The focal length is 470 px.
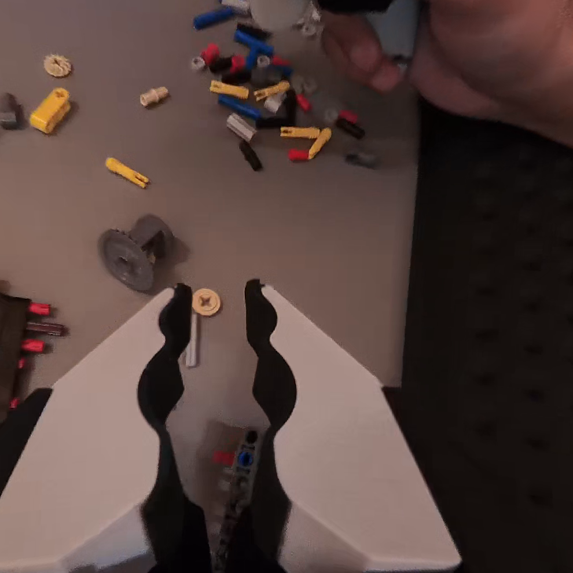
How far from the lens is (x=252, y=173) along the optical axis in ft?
0.81

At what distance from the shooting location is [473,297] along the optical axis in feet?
0.74

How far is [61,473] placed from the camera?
69mm

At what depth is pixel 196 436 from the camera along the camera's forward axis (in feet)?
0.59

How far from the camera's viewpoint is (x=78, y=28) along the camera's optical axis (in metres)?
0.26

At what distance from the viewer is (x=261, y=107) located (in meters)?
0.27

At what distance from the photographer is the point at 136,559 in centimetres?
6.2

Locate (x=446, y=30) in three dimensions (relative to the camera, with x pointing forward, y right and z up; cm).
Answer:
(21.8, 6.3, 10.3)

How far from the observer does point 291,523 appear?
0.220 ft

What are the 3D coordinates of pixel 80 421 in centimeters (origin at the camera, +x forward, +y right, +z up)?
(8.0, -3.9, -2.5)

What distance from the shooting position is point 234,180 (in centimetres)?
24.3
